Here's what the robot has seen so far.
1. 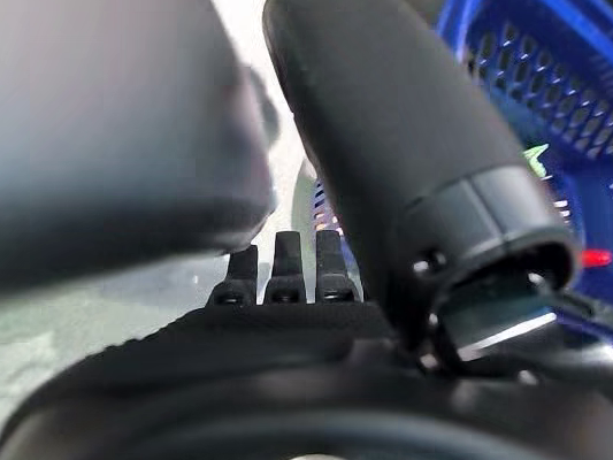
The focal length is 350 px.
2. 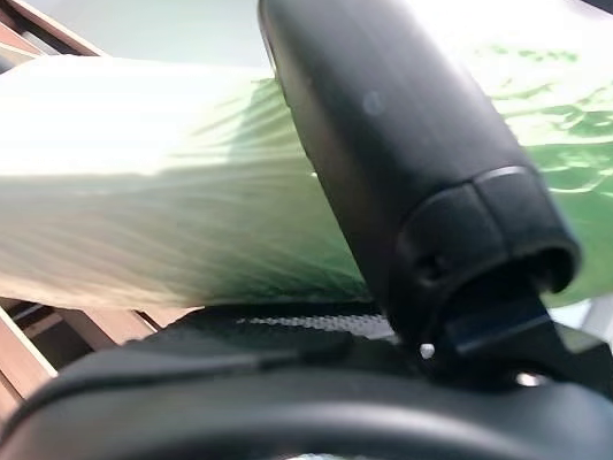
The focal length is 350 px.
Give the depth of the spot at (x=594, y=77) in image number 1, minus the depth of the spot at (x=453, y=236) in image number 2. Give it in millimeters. 302
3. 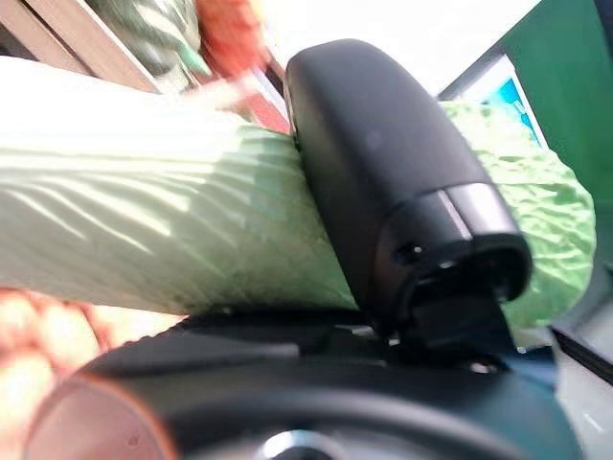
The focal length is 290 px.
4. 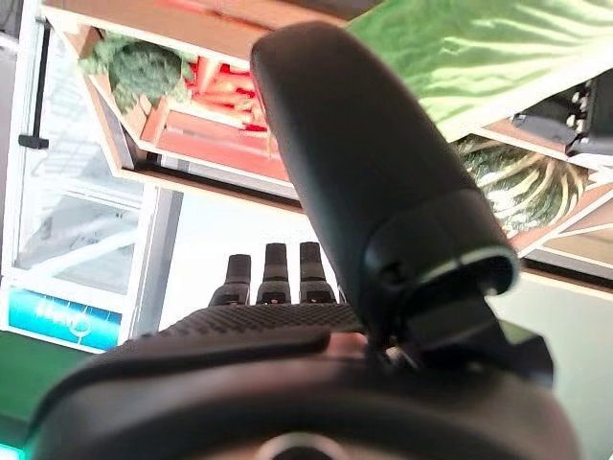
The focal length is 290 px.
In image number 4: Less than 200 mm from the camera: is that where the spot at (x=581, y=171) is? Nope
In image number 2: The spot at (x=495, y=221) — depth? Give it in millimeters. 52
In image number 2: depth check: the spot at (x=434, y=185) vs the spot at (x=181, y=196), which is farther spot at (x=181, y=196)
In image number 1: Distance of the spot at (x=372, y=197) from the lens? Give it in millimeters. 58
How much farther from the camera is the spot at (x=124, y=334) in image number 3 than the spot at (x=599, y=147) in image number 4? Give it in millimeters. 236
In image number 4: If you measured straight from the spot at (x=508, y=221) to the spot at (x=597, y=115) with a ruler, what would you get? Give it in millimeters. 319
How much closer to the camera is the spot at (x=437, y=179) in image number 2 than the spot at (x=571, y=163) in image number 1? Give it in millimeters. 421
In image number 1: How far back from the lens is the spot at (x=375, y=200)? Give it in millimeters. 58
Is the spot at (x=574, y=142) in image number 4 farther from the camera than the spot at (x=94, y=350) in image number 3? Nope
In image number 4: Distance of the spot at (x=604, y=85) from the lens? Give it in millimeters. 197
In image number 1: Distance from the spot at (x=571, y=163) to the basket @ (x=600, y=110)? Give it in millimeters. 101
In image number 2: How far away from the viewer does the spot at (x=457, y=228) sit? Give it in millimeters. 53
